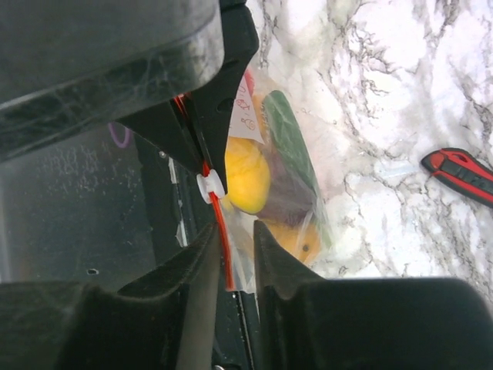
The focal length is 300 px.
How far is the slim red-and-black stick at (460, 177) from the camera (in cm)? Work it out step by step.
True size: about 3.8 cm
Edge pixels: (453, 189), (474, 158)
Size in pixels = sqrt((474 - 453)^2 + (189 - 158)^2) = 37 px
Distance = focal length * true size / size in pixels = 300 * 3.8 / 37 = 30.8 cm
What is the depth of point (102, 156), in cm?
51.2
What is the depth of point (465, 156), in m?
0.320
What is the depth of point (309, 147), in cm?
39.5
